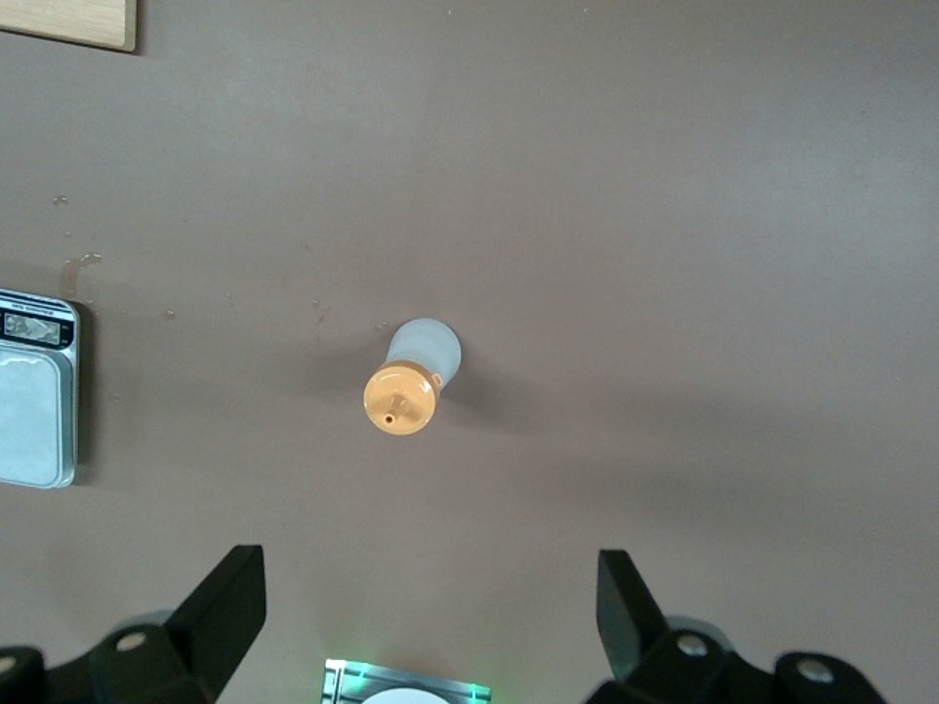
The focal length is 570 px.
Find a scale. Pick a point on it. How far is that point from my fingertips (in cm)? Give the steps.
Where the fingertips would meet: pixel (435, 561), depth ~ 16.4 cm
Scale: pixel (37, 323), depth ~ 55.5 cm
Forward = object depth - fingertip depth = 55.5 - 16.4 = 39.1 cm
Right of the fingertips ~ -41.9 cm
Down from the fingertips ~ -9.0 cm
Total distance = sqrt(forward**2 + right**2 + down**2) = sqrt(39.1**2 + (-41.9)**2 + (-9.0)**2) = 58.0 cm
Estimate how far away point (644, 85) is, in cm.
49.9
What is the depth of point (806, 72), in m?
0.491
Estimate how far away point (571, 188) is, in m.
0.522
